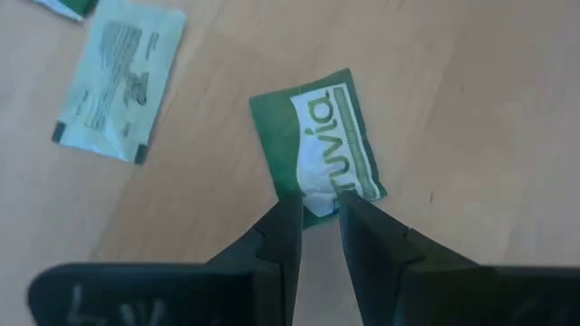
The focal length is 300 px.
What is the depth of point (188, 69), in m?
0.11
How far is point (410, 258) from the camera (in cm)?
6.0
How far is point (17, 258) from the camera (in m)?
0.10
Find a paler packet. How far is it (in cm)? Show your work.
Location: (118, 82)
Endpoints: (78, 65), (165, 91)
Size in pixels = sqrt((165 - 78)^2 + (91 - 65)^2) = 91 px
Physical size: about 3.3 cm
Depth = focal length * physical size / size in pixels = 300 * 3.3 / 91 = 10.9 cm
